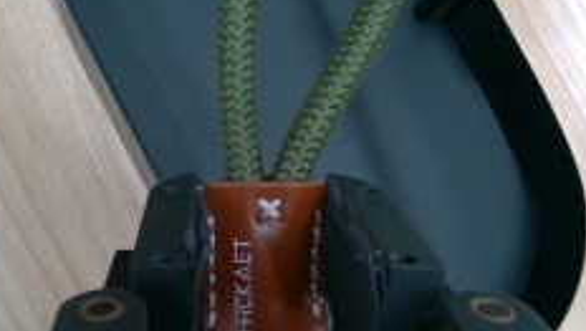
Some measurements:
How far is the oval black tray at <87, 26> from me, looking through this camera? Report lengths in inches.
around 9.2in

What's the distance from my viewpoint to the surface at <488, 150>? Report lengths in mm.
around 261mm

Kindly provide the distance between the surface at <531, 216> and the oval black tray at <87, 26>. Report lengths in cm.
around 21.5cm

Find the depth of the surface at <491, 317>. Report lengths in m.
around 0.071m

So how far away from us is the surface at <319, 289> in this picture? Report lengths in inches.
around 3.8in

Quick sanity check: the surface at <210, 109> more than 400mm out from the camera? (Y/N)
N

